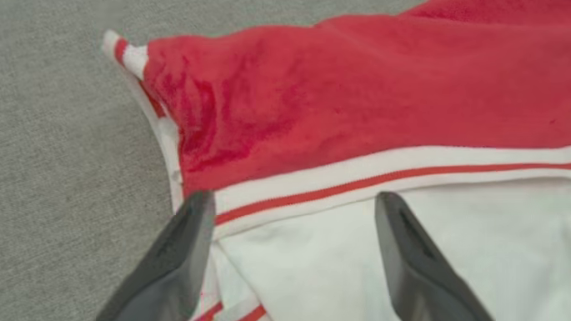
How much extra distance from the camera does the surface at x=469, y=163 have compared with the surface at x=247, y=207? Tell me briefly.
Looks like 23 millimetres.
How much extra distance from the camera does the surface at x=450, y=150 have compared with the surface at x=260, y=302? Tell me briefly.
Looks like 39 millimetres.
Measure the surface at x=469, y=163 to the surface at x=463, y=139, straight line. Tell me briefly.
About 12 millimetres apart.
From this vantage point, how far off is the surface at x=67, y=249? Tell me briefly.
Close to 155 millimetres.
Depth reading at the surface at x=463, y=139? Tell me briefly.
About 178 millimetres from the camera.
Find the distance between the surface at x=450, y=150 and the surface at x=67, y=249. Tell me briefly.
Around 161 millimetres.
